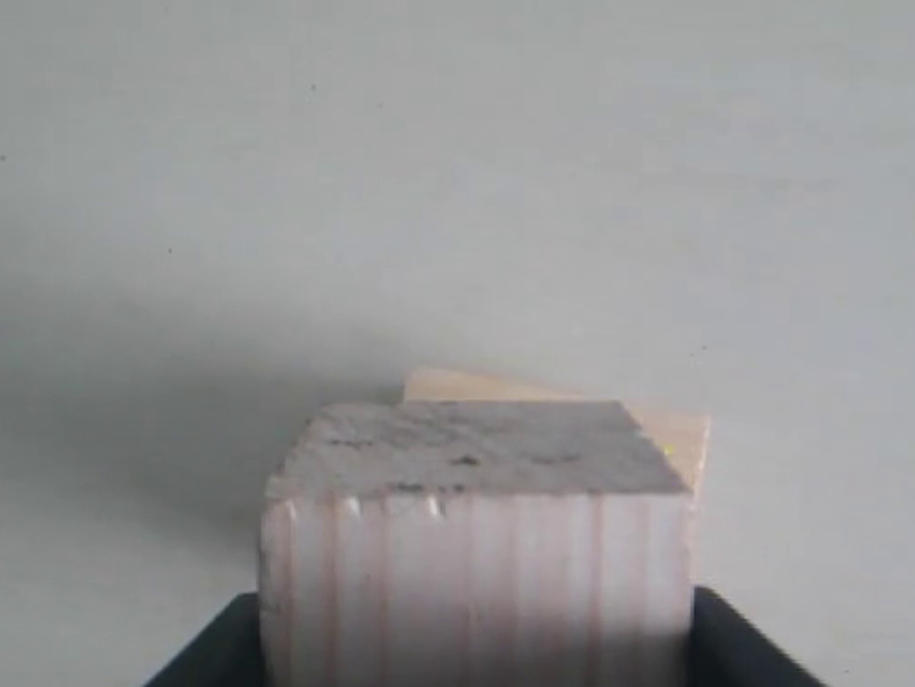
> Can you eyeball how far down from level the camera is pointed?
80°.
